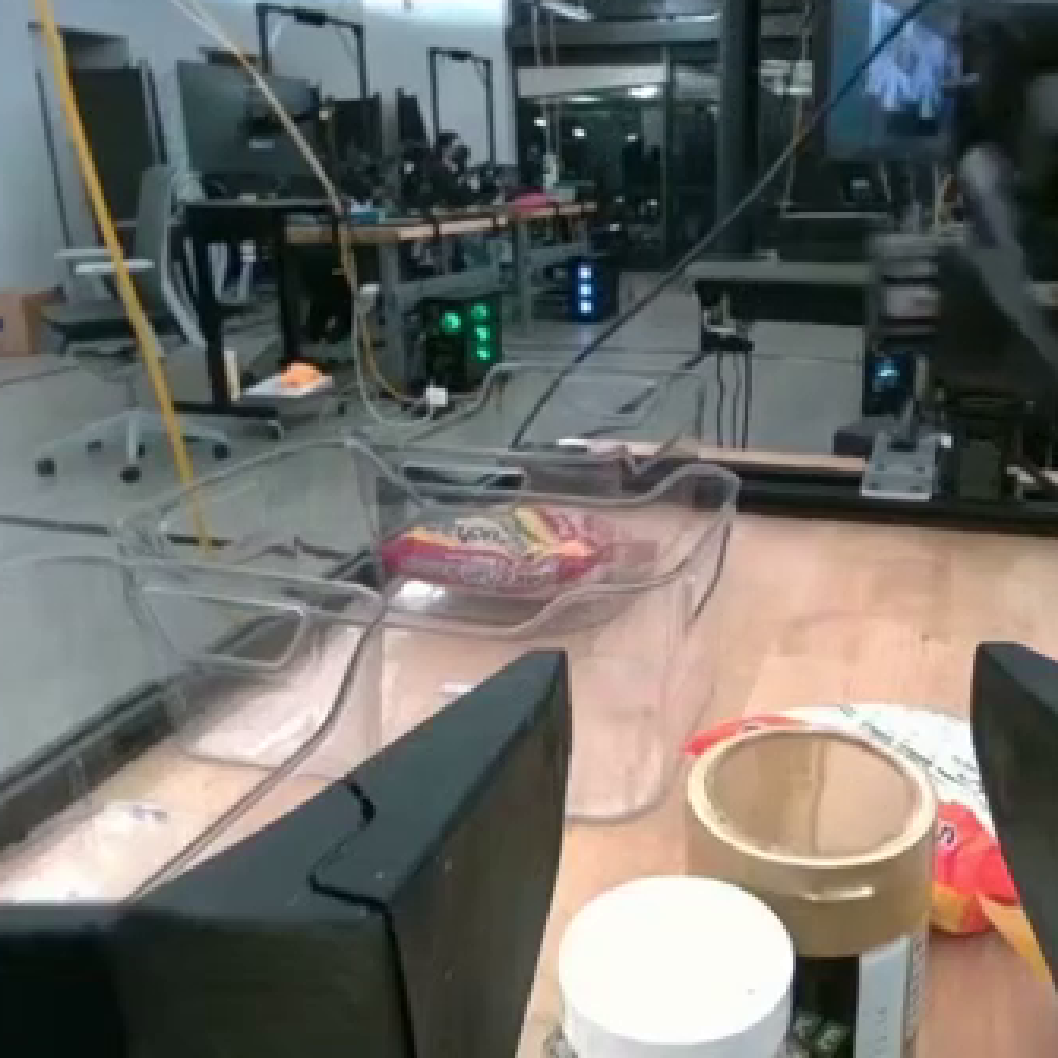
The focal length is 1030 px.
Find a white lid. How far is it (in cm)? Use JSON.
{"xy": [677, 949], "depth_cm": 19.2}
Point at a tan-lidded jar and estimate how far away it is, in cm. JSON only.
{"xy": [810, 803], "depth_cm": 25.1}
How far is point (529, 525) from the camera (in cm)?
57.4
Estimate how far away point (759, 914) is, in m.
0.198
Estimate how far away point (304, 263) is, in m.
4.310
